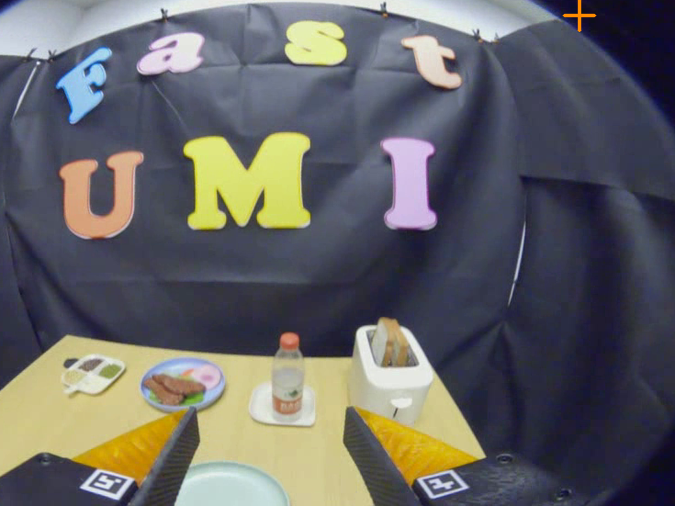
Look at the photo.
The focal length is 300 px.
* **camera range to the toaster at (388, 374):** 448 mm
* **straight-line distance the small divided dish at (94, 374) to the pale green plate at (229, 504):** 512 mm
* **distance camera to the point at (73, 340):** 632 mm
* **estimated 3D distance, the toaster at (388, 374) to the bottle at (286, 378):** 175 mm
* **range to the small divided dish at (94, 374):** 479 mm
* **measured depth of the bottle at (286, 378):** 458 mm
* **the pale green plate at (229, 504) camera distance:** 257 mm
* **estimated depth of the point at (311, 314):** 848 mm
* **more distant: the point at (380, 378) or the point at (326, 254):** the point at (326, 254)
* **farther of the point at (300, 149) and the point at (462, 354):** the point at (462, 354)
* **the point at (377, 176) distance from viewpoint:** 816 mm
